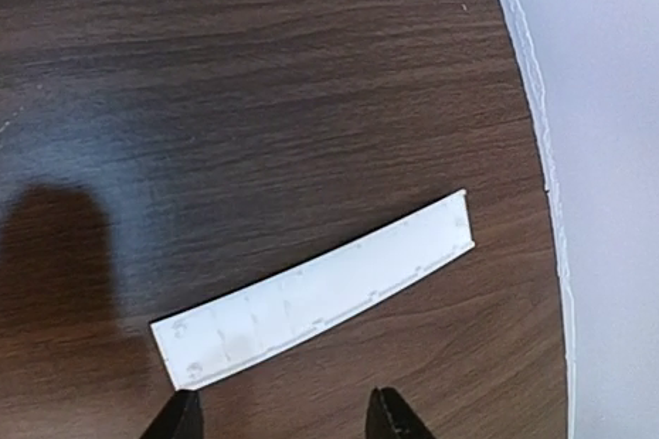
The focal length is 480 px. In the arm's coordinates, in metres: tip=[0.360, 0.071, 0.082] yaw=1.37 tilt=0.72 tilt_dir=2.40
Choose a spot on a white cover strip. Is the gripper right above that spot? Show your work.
White cover strip: at (211, 341)
Going straight down, the gripper lands at: (198, 347)
Offset right in the picture ≈ 0.005 m
Offset up in the picture ≈ 0.002 m
Picture right, in the arm's axes = (cos(yaw), sin(yaw)) = (cos(1.37), sin(1.37)) = (0.199, 0.980)
Picture up, in the arm's axes = (-sin(yaw), cos(yaw)) = (-0.980, 0.199)
Move = offset right × picture right + offset up × picture up = 0.005 × (0.199, 0.980) + 0.002 × (-0.980, 0.199) = (-0.001, 0.005) m
Target = tip + move = (0.360, 0.071) + (-0.001, 0.005) = (0.359, 0.076) m
Length of the move = √((-0.001)² + 0.005²) = 0.005 m
Lined up (within 0.02 m)? 0.005 < 0.02, so yes
